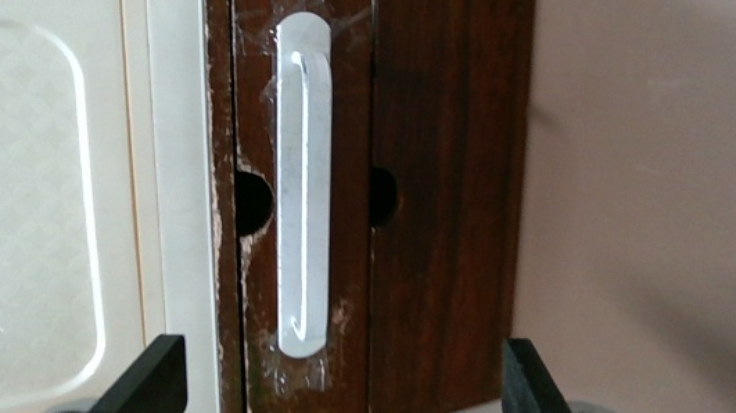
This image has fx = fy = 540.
Horizontally speaking, is the white handle at (302, 33) right of the tool tip? Answer: No
Along the gripper's pointing direction, how far is the fingertip plane from the white handle at (302, 33) (cm)? Answer: Approximately 15.1 cm
vertical distance from gripper axis to the white handle at (302, 33) (tool frame) (cm)? Answer: Up 9.1 cm
